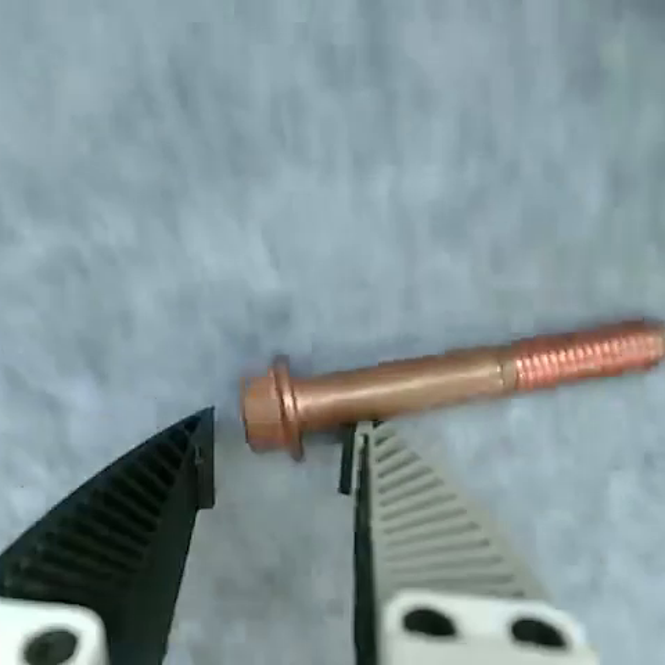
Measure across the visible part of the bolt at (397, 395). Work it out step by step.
Real span ≈ 7.5 cm
Edges: (241, 412), (649, 368)
Span in the image = sqrt((649 - 241)^2 + (412 - 368)^2) = 410 px
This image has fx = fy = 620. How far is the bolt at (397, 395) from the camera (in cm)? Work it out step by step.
Depth = focal length * real span / span in the image = 620 * 7.5 / 410 = 11.3 cm
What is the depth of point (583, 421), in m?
0.122
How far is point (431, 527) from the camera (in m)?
0.091
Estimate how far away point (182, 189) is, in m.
0.104
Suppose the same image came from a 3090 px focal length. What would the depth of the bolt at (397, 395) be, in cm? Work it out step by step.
Depth = focal length * real span / span in the image = 3090 * 7.5 / 410 = 56.5 cm
